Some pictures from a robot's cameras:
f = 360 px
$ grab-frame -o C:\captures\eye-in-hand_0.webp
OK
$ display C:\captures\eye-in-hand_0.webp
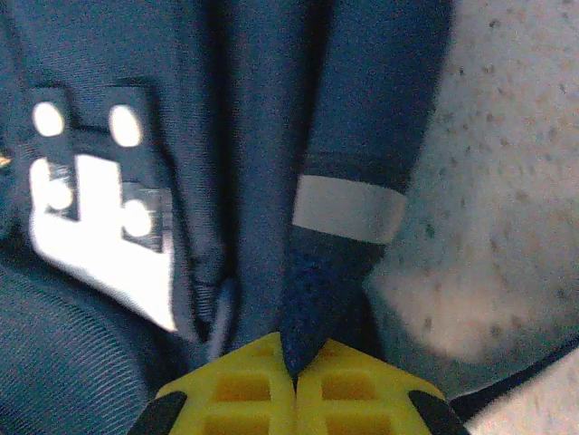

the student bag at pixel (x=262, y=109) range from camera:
11 cm.
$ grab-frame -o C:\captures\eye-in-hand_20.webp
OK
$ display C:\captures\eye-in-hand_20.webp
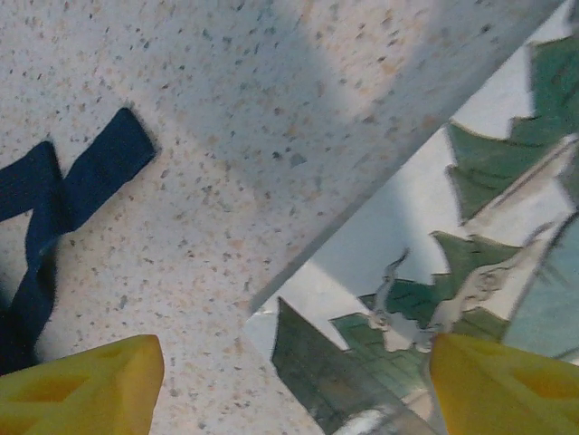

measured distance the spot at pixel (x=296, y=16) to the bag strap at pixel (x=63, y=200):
12 cm.
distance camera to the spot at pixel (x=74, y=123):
15 cm.
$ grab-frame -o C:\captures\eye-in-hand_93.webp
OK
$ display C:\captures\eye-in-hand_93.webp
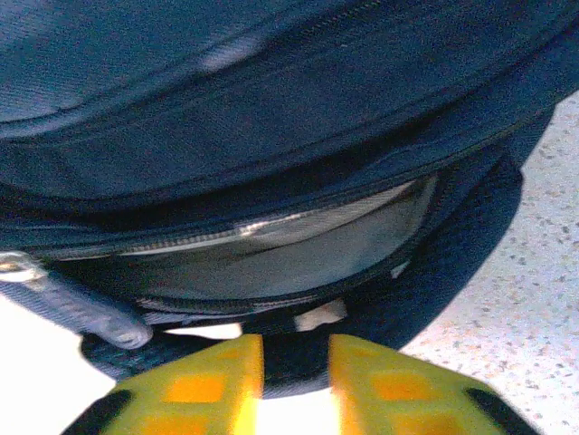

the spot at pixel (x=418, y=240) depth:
11 cm.
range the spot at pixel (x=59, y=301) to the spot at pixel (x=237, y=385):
6 cm.
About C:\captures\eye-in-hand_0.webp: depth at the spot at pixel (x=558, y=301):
10 cm.
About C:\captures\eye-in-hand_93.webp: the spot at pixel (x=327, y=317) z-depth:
15 cm.
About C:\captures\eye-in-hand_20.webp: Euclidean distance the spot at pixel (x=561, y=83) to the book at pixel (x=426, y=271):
5 cm.
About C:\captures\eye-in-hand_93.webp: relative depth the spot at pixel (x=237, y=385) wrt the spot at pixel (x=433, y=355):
-9 cm.
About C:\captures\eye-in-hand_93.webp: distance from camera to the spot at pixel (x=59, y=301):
9 cm.
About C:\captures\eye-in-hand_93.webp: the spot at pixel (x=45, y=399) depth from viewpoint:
16 cm.
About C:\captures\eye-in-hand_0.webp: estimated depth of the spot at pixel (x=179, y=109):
11 cm.
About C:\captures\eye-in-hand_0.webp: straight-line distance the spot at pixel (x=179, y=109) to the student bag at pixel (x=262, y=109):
3 cm.
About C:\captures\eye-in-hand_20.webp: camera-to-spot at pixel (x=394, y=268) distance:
10 cm.
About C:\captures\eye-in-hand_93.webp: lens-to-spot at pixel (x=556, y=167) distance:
16 cm.
